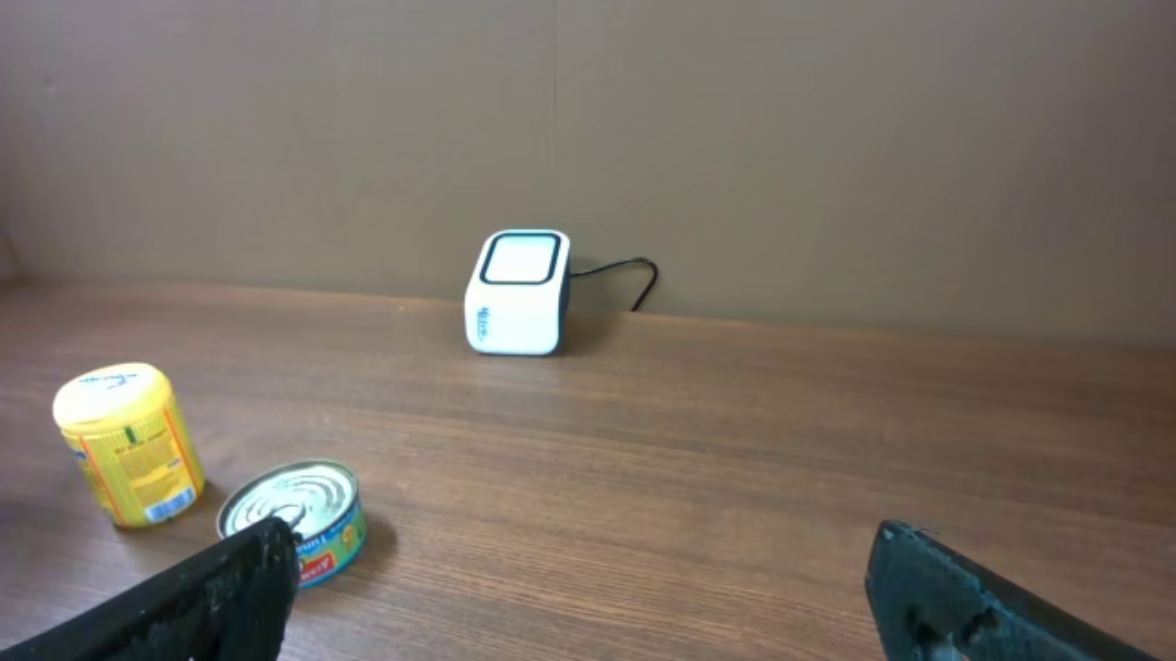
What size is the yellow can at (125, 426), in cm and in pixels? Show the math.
True size ≈ 10.1 cm
Edges: (97, 369), (171, 517)
Apparent size = sqrt((171 - 97)^2 + (517 - 369)^2) = 165 px
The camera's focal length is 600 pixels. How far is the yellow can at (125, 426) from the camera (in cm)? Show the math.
Depth = focal length * true size / apparent size = 600 * 10.1 / 165 = 36.7 cm
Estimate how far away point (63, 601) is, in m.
0.318
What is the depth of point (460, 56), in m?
0.595
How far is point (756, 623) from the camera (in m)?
0.290
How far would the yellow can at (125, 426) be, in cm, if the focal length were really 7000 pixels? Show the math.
Depth = focal length * true size / apparent size = 7000 * 10.1 / 165 = 428.5 cm
